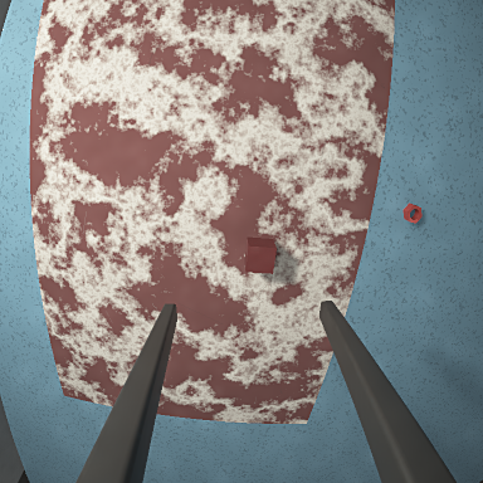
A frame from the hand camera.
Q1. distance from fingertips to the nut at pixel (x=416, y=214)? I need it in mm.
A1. around 208 mm

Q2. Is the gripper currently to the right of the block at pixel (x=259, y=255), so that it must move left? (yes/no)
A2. no

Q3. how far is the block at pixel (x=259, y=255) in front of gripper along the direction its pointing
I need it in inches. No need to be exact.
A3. around 4 in

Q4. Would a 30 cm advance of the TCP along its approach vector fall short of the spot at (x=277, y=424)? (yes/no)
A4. no

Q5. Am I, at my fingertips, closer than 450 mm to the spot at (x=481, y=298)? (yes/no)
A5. yes

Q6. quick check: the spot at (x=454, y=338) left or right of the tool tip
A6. right

